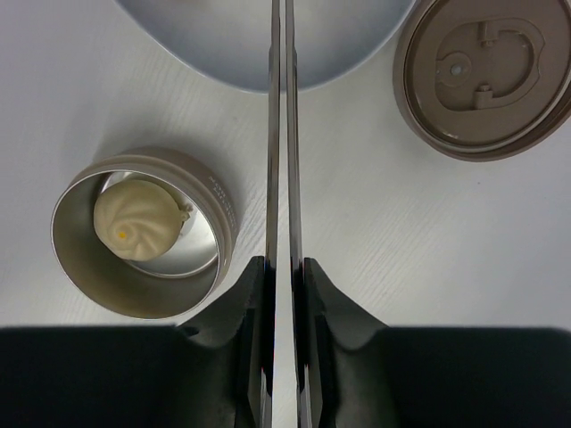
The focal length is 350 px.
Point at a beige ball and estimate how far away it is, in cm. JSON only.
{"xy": [137, 218], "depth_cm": 22.8}
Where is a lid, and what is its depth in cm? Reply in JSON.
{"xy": [483, 91], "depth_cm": 22.3}
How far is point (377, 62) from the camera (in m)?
0.223
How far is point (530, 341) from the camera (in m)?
0.033
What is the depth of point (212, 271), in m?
0.267
